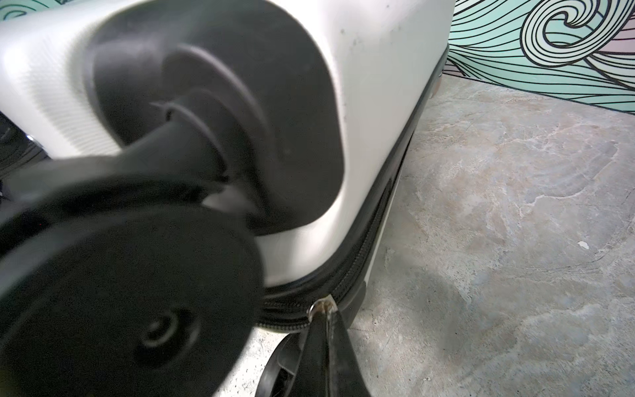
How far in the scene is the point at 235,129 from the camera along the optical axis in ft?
0.21

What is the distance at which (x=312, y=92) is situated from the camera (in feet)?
0.23

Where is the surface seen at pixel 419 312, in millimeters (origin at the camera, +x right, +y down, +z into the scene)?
(93, 103, 213)

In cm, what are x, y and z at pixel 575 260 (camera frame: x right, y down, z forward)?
(25.5, 5.9, 22.3)

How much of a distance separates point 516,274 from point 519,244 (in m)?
0.03

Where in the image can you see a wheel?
(120, 302)

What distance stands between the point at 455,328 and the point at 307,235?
0.20 metres

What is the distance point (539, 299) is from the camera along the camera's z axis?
20.7cm

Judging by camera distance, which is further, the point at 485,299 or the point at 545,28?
the point at 545,28

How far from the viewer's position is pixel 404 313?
0.21 m

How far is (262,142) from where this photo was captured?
6.4 cm

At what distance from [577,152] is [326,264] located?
409 mm

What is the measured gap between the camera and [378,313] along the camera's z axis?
0.22 meters

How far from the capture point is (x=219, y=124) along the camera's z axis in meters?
0.06

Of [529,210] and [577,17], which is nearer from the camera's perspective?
[529,210]

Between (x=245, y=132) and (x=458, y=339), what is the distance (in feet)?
0.78

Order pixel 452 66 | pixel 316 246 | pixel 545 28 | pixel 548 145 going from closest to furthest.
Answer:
pixel 316 246, pixel 548 145, pixel 545 28, pixel 452 66

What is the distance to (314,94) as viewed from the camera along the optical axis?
7.0 centimetres
